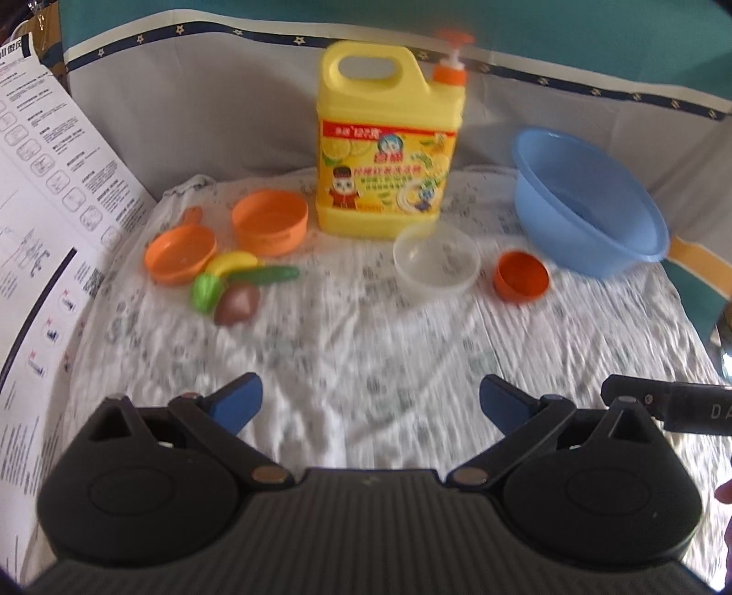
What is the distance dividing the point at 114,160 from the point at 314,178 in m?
0.37

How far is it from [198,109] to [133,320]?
0.33 m

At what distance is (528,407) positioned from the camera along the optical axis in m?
0.10

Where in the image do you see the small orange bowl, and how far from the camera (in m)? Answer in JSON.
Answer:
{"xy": [522, 276], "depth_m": 0.368}

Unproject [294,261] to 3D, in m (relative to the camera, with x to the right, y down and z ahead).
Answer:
(-0.082, -0.036, 0.369)

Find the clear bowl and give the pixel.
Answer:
[436, 262]

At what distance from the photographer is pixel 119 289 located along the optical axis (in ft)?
1.08

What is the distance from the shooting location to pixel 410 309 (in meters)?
0.34

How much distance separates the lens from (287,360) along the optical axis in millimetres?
295

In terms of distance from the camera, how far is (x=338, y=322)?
32.7 centimetres

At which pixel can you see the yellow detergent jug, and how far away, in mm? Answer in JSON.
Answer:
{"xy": [389, 137], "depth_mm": 316}

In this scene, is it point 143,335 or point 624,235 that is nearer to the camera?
point 143,335

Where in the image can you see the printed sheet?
[46,192]

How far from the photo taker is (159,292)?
1.089ft

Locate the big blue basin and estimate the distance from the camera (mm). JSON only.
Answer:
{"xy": [590, 202], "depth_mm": 493}

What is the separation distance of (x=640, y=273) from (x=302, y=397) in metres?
0.53

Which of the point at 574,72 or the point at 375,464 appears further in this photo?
the point at 574,72

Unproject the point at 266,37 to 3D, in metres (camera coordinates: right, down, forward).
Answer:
(-0.147, -0.366, 0.367)

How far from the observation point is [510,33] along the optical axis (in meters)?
0.33

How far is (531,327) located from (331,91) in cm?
32.0

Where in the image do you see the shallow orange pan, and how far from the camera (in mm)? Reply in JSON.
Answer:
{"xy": [180, 254], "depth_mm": 369}

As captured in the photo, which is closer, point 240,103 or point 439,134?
point 439,134

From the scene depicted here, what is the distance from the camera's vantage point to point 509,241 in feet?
1.39
